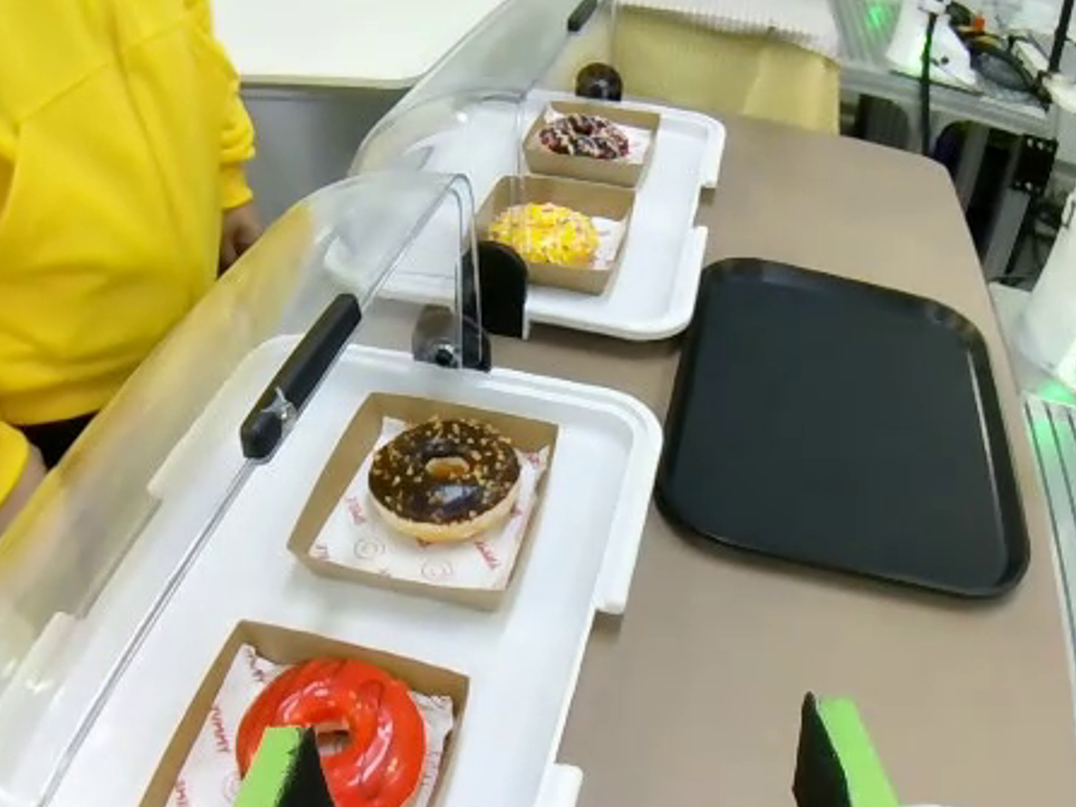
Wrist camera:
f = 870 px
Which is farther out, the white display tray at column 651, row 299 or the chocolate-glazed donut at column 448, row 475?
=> white display tray
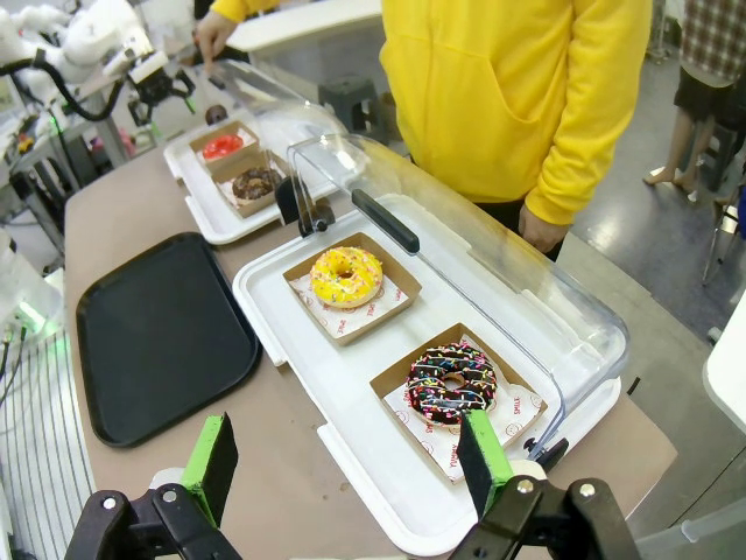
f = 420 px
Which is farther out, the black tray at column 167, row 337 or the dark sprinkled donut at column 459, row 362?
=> black tray
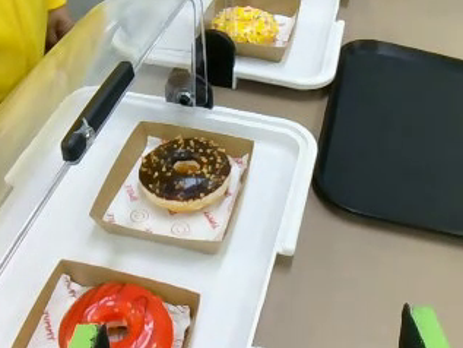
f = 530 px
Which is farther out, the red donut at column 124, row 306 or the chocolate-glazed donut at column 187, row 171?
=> chocolate-glazed donut
